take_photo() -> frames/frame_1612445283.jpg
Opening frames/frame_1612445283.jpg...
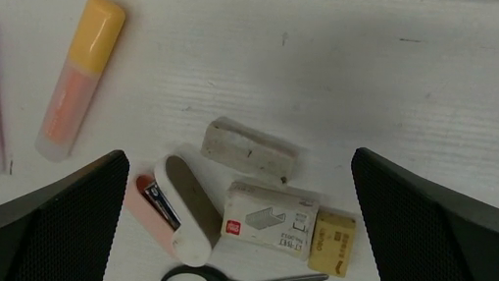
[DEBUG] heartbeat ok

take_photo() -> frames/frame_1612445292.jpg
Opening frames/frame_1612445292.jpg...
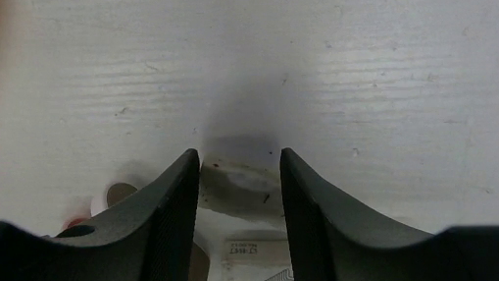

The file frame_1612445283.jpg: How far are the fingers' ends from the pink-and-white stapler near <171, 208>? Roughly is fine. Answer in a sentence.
The distance from the fingertips to the pink-and-white stapler near <171, 208> is 0.10 m.
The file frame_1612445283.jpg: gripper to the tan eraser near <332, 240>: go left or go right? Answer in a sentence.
To center on the tan eraser near <332, 240>, the arm must translate right.
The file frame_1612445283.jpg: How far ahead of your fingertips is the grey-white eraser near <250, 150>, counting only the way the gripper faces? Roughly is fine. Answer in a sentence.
For the fingertips to be even with the grey-white eraser near <250, 150>, the arm must advance 0.04 m.
